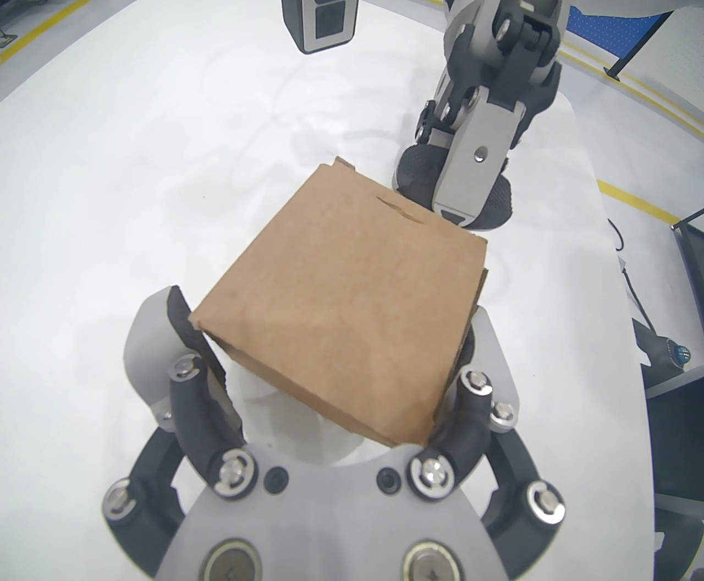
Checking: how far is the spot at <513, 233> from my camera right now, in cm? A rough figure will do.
24
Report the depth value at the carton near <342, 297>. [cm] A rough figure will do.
9
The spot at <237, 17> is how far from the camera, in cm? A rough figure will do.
28
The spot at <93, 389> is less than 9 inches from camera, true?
Yep
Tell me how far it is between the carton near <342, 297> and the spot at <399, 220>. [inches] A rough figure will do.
2
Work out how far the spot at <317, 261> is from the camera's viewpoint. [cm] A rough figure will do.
10
